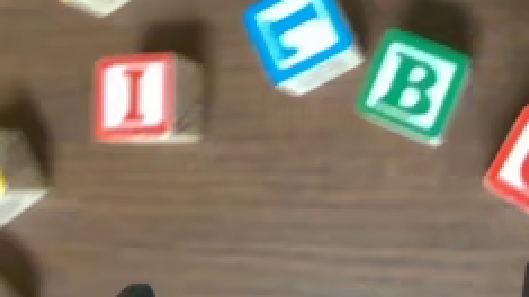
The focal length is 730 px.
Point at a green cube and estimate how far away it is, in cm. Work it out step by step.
Position in the image: (415, 84)
Edges: (395, 132), (431, 42)
Size in pixels = √((431 - 395)² + (132 - 42)²) = 97 px
Real size ≈ 3.2 cm
Distance from the camera = focal length · real size / size in pixels = 730 · 3.2 / 97 = 24.1 cm
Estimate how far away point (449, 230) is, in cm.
26.1
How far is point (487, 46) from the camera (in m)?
0.27
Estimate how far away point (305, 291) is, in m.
0.27
